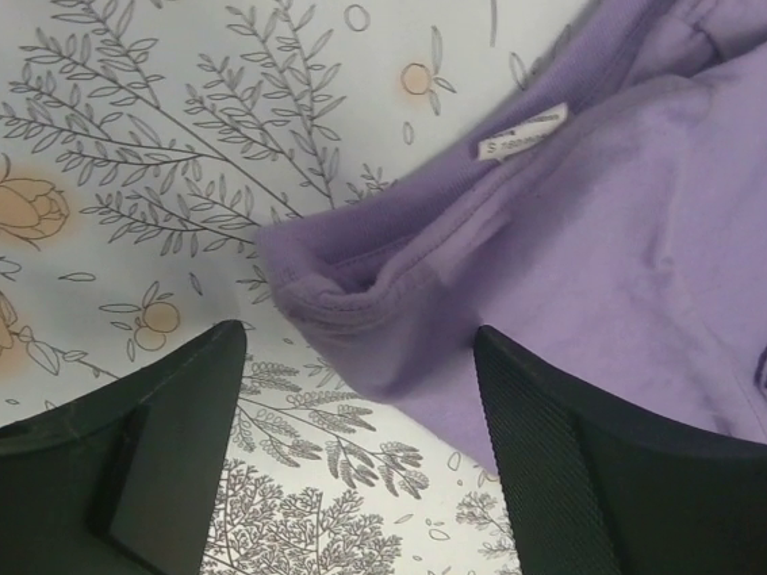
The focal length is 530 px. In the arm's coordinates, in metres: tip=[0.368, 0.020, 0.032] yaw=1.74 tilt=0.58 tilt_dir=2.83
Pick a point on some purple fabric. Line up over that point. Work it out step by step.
Purple fabric: pixel (633, 246)
Where the gripper would land: (355, 336)
Gap right in the image: about 0.087 m
Gap up in the image: about 0.021 m
Image right, in the arm's axes = (cos(yaw), sin(yaw)) = (cos(1.74), sin(1.74)) = (-0.168, 0.986)
Image up, in the arm's axes = (-sin(yaw), cos(yaw)) = (-0.986, -0.168)
Move = gap right * image right + gap up * image up = 0.087 * (-0.168, 0.986) + 0.021 * (-0.986, -0.168) = (-0.035, 0.082) m
Goal = tip + move = (0.368, 0.020) + (-0.035, 0.082) = (0.333, 0.102) m
Length of the move = sqrt((-0.035)^2 + 0.082^2) = 0.089 m
Lined up to begin with (within 0.02 m)? 0.089 >= 0.02, so no
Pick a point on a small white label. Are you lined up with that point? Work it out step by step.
Small white label: pixel (540, 126)
Where the gripper would land: (355, 336)
Gap right in the image: about 0.056 m
Gap up in the image: about 0.055 m
Image right, in the arm's axes = (cos(yaw), sin(yaw)) = (cos(1.74), sin(1.74)) = (-0.168, 0.986)
Image up, in the arm's axes = (-sin(yaw), cos(yaw)) = (-0.986, -0.168)
Move = gap right * image right + gap up * image up = 0.056 * (-0.168, 0.986) + 0.055 * (-0.986, -0.168) = (-0.064, 0.046) m
Goal = tip + move = (0.368, 0.020) + (-0.064, 0.046) = (0.304, 0.066) m
Length of the move = sqrt((-0.064)^2 + 0.046^2) = 0.079 m
Lined up (within 0.02 m)? 0.079 >= 0.02, so no
